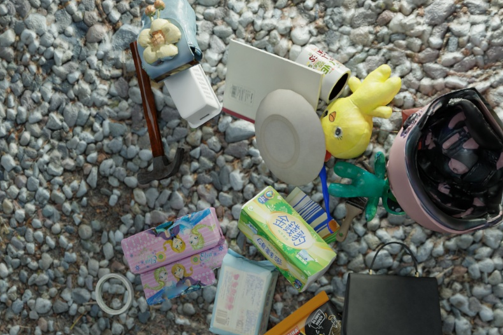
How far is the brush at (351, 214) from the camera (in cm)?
111.9
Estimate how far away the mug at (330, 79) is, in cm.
112.7
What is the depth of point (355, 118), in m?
1.037
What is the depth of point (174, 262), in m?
1.232
